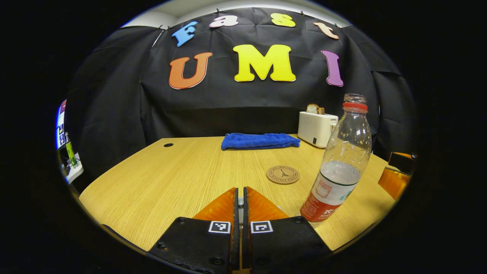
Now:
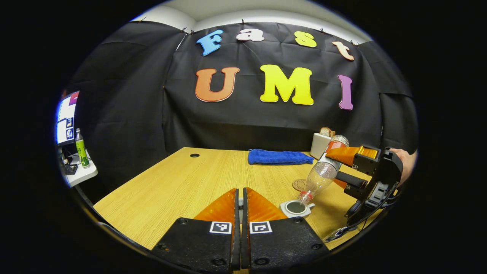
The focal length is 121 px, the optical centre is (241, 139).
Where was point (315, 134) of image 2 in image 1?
[301, 113]
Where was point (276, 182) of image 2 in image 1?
[247, 168]
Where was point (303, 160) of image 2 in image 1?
[287, 143]
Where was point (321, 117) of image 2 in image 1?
[306, 93]
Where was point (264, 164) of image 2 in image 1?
[239, 149]
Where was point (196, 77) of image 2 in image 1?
[170, 67]
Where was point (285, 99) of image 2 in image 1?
[262, 77]
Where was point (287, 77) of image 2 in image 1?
[263, 54]
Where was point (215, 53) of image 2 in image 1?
[188, 42]
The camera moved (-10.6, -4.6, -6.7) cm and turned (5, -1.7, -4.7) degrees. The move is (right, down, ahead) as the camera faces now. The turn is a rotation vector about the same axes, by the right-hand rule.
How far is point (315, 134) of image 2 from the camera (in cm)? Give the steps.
Match in image 1: (301, 113)
Lens distortion: too large to triangulate
Depth ≈ 62.3 cm
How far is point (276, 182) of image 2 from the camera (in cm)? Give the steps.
Match in image 1: (247, 168)
Lens distortion: too large to triangulate
Depth ≈ 39.5 cm
